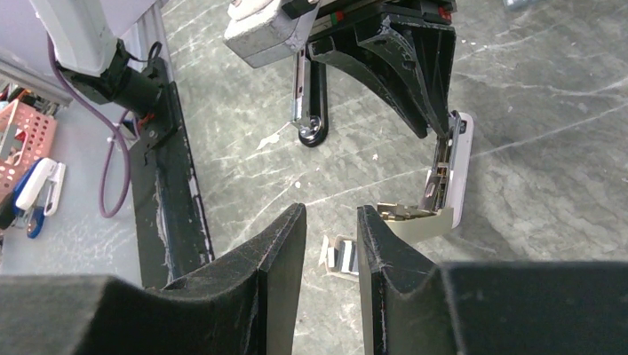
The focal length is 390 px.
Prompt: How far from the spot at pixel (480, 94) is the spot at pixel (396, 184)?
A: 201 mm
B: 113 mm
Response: B

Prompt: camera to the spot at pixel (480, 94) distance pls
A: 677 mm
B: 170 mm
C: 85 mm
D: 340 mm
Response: D

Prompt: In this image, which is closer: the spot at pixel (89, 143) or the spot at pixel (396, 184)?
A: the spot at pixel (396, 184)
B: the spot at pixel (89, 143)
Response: A

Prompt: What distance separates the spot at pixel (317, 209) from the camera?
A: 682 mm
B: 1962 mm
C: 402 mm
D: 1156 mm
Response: C

